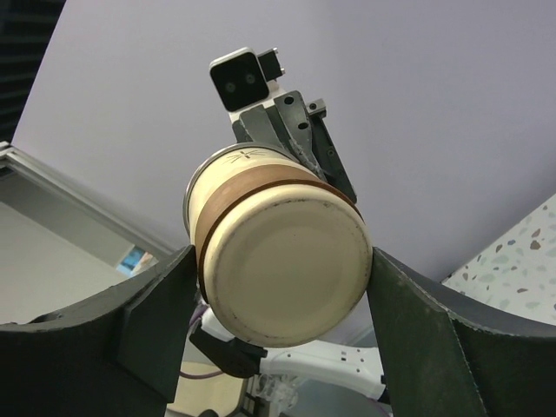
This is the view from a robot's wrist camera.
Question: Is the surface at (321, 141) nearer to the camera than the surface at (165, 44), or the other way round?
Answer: The surface at (321, 141)

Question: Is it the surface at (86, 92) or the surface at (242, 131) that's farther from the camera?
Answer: The surface at (86, 92)

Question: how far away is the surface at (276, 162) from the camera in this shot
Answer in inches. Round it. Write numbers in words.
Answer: Six inches

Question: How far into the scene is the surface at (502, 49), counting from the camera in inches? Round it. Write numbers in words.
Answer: Twenty-two inches

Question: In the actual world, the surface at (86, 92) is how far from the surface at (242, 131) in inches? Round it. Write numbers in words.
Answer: Twenty-one inches

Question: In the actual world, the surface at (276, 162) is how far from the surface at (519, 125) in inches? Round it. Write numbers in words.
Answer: Twenty-six inches

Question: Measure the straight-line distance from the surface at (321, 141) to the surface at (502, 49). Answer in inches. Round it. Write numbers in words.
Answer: Twenty inches

